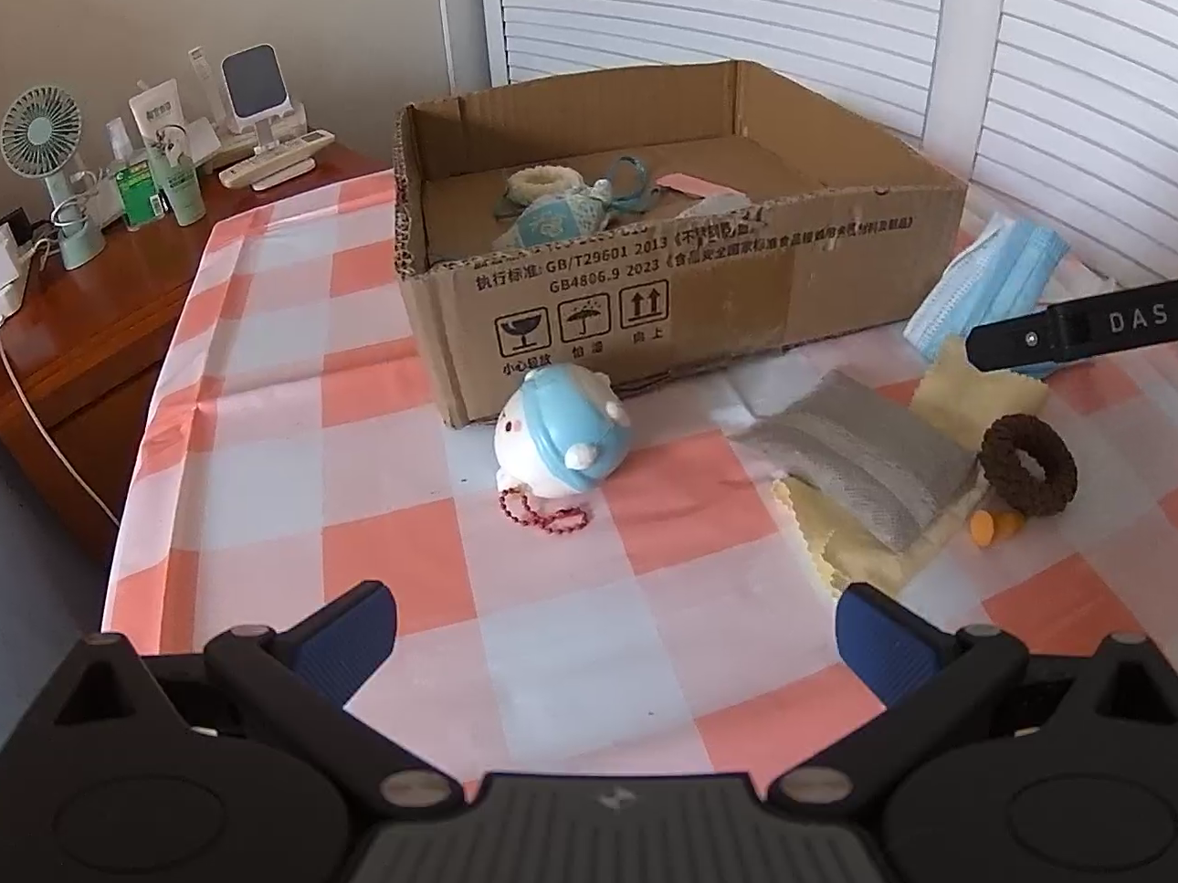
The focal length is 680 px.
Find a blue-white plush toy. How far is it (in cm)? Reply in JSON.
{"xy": [560, 437], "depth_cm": 22.7}
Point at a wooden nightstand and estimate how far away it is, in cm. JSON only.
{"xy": [88, 335], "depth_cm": 46.3}
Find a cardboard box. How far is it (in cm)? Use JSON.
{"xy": [844, 236], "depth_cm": 27.0}
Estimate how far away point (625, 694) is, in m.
0.198
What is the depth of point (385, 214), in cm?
43.6
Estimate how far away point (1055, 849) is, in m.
0.042
